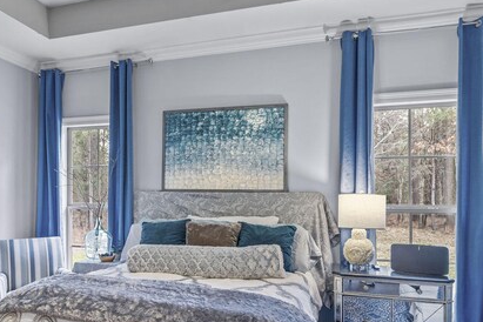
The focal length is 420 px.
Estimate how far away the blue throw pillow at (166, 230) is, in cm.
325.2
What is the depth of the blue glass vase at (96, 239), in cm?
381.6
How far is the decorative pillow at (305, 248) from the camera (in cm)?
302.9
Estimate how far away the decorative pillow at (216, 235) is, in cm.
303.9
